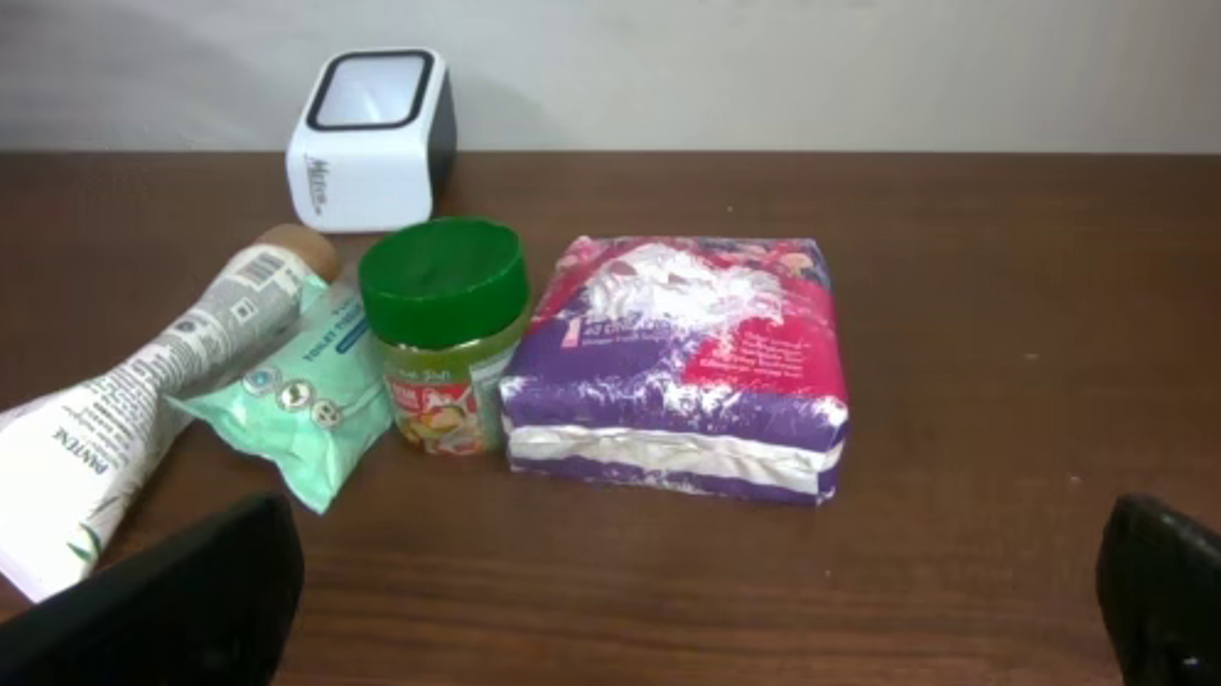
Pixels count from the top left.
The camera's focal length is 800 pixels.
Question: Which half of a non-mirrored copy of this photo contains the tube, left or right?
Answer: Left

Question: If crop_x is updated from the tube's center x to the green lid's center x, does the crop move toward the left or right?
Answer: Right

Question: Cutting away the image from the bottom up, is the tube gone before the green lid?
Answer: Yes

